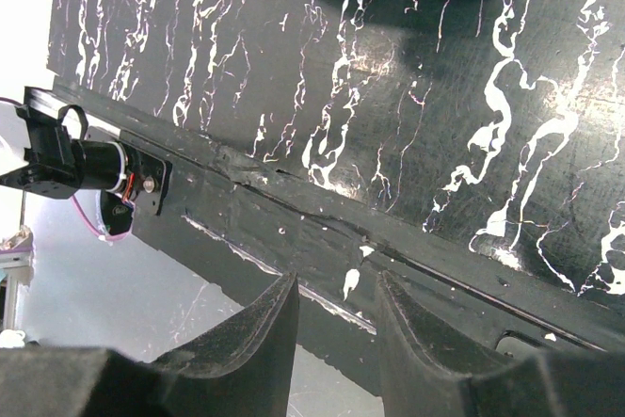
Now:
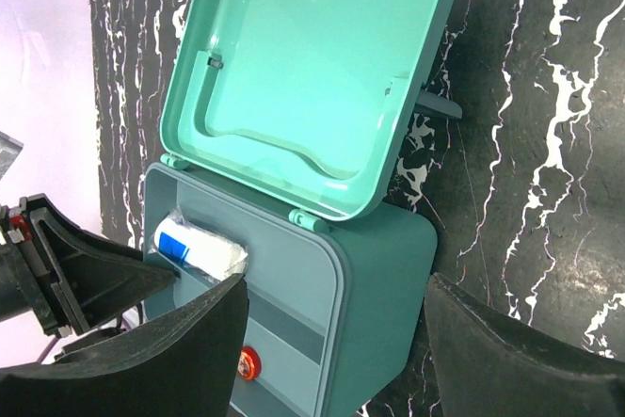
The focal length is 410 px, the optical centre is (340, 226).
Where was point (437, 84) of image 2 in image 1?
out of view
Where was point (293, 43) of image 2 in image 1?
out of view
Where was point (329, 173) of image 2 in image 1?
out of view
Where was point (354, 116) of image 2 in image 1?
out of view
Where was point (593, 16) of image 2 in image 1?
out of view
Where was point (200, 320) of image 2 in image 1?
on the gripper
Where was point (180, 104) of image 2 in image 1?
out of view
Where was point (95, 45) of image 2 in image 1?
out of view
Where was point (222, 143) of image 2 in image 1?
out of view
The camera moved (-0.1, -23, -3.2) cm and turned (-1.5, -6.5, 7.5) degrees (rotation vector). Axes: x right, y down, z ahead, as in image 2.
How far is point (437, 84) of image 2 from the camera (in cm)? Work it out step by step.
Same point in image 1: out of view, so can't triangulate
Estimated depth ≈ 30.0 cm
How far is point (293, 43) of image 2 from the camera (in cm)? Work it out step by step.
Same point in image 1: out of view, so can't triangulate
Estimated depth ≈ 27.9 cm
